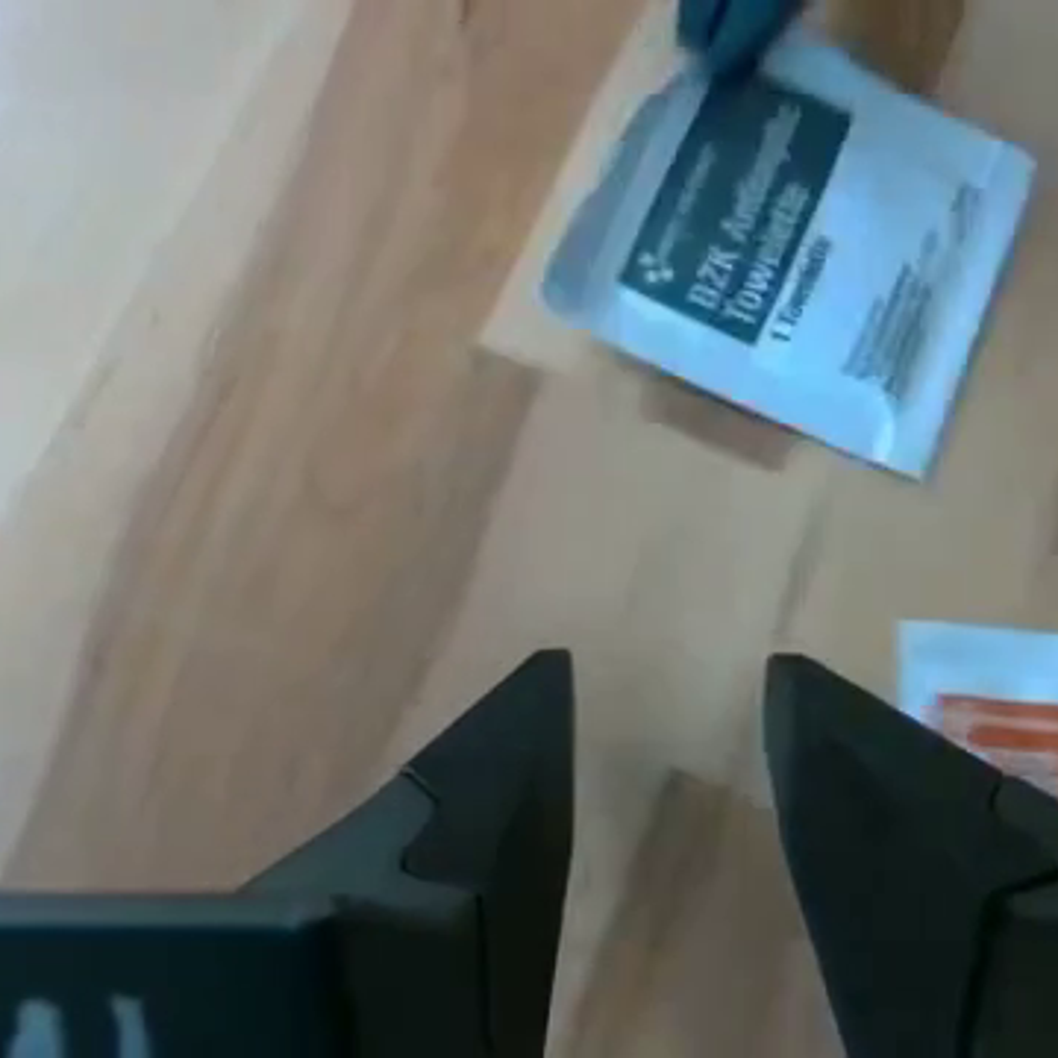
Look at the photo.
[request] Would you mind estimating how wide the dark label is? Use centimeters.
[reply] Probably around 2 centimeters.
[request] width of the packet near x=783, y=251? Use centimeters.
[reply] Maybe 5 centimeters.
